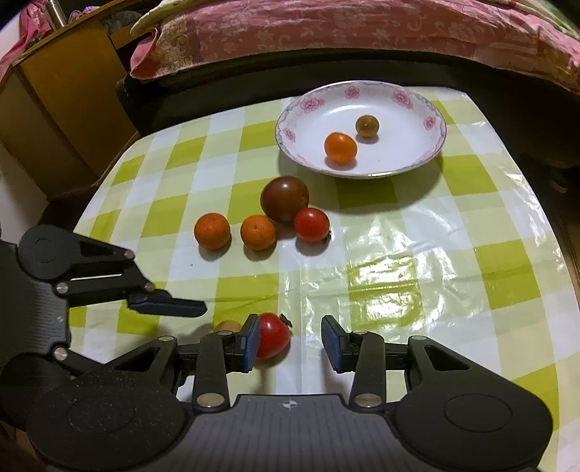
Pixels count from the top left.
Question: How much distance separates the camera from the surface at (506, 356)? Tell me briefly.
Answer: Roughly 5.5 inches.

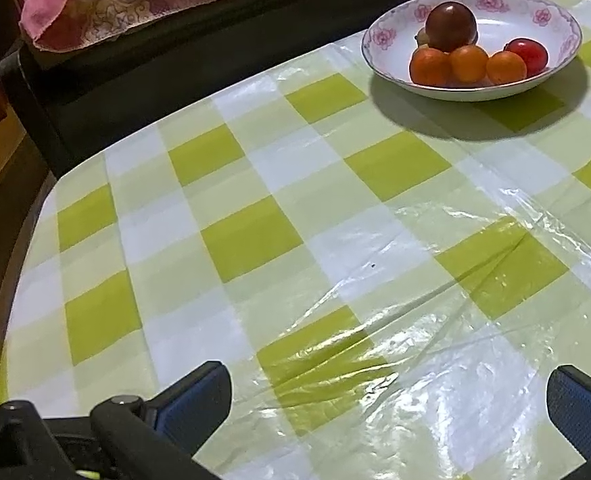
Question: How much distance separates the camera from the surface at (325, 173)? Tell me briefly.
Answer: Roughly 13.7 inches.

